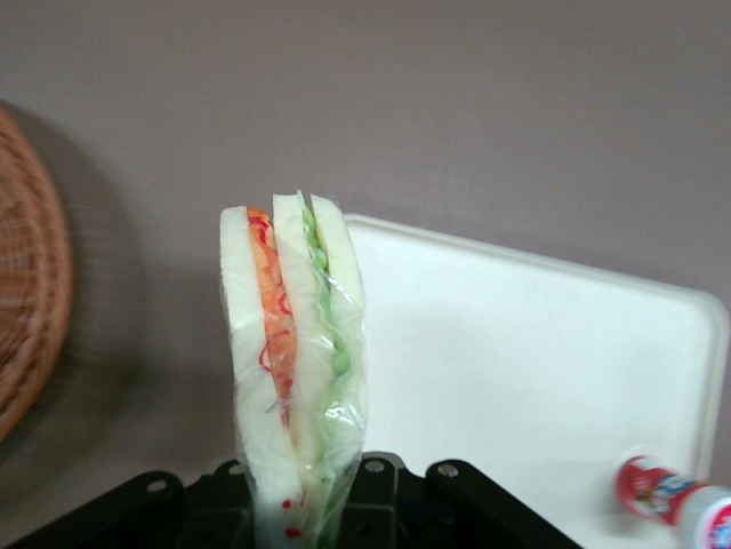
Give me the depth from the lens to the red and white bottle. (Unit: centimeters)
32.1 cm
